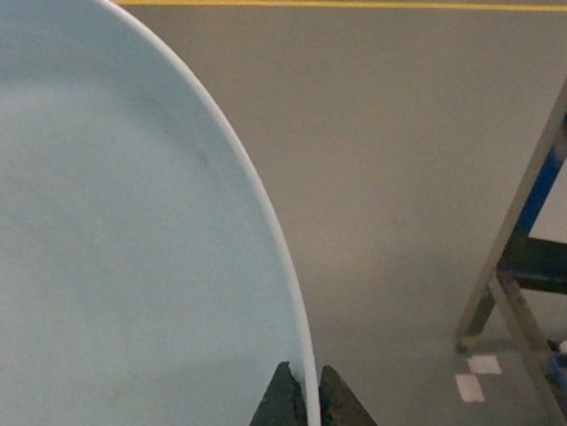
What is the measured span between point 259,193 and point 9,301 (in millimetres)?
71

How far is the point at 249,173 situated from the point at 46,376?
0.220 ft

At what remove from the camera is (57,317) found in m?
0.12

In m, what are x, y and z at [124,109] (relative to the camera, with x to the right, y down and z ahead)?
(-0.031, -0.020, 0.120)

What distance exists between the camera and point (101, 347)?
4.71 inches

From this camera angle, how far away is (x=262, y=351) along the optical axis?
96 millimetres

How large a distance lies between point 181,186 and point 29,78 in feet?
0.15

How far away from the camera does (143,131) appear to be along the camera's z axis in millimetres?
118

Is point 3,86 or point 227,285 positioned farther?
point 3,86

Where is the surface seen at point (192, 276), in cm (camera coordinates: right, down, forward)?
(-1.7, 1.2, 11.3)

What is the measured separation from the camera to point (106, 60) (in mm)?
118

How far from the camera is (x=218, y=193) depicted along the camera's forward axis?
4.15 inches

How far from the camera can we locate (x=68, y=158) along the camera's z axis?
0.412 ft

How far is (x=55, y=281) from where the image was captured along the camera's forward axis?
0.12 metres

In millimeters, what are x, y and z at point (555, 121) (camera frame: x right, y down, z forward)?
(438, -146, 1021)

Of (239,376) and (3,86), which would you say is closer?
(239,376)

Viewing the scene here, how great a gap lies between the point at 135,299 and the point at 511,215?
1.12 m

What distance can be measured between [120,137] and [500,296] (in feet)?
3.83

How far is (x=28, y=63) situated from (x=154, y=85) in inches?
1.37

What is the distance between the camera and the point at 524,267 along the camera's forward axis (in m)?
1.25
